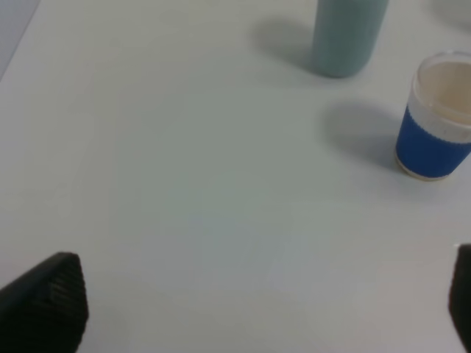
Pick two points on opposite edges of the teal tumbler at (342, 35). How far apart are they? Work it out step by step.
Actual span ≈ 5.8 cm
Opposite edges: (313, 32), (375, 40)
Apparent span = √((375 − 313)² + (40 − 32)²) = 63 px
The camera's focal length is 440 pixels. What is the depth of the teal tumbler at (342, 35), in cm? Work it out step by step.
Distance = focal length × actual span ÷ apparent span = 440 × 5.8 ÷ 63 = 40.5 cm
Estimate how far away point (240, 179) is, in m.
0.379
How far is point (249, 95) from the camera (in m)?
0.444
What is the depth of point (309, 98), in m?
0.441
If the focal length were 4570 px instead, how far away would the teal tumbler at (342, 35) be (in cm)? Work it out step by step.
Distance = focal length × actual span ÷ apparent span = 4570 × 5.8 ÷ 63 = 420.7 cm
